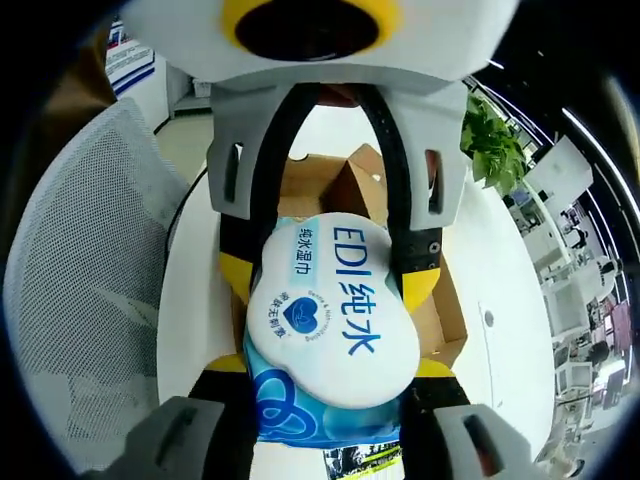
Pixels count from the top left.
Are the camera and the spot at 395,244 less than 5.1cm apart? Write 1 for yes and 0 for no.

0

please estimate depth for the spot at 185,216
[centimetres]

26.6cm.

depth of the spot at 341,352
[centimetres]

7.3cm.

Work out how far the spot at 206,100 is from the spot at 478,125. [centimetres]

241.8cm.

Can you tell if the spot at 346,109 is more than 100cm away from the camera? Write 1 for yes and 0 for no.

0

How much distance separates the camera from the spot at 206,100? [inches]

58.1in.

